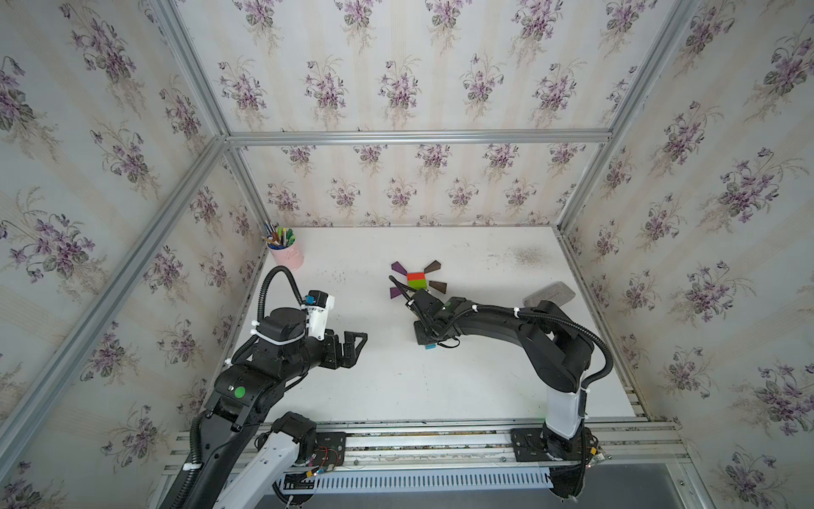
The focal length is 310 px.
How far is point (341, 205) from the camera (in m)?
1.186
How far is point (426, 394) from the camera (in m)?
0.829
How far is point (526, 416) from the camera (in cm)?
79.6
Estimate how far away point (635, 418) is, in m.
0.805
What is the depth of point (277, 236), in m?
1.039
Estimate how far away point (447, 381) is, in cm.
84.7
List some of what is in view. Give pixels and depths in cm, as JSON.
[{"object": "purple triangle block", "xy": [397, 266], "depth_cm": 107.7}, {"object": "coloured pens bunch", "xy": [277, 238], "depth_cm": 104.3}, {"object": "aluminium mounting rail", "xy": [473, 446], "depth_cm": 76.2}]
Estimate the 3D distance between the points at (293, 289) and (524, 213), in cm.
96.6
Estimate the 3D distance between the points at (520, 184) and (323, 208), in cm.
75.1
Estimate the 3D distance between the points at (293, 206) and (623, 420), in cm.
123.8
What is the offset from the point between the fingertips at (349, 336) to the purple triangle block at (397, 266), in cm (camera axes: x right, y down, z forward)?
9.1, -14.2, 39.2
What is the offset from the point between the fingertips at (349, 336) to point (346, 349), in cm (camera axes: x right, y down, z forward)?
1.3, 0.1, -9.8
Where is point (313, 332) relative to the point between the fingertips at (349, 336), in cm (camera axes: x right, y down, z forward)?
-5.1, -3.1, -9.5
